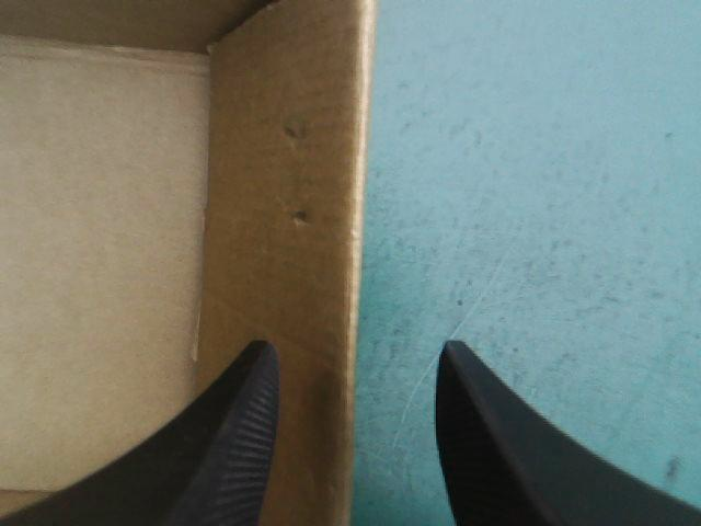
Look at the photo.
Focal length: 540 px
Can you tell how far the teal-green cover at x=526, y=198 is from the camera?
230mm.
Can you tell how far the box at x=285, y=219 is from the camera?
147mm.
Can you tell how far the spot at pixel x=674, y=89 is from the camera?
236mm.
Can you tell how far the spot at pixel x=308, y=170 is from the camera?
135mm.
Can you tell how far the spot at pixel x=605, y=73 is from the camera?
234mm.
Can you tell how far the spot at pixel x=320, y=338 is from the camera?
128mm.
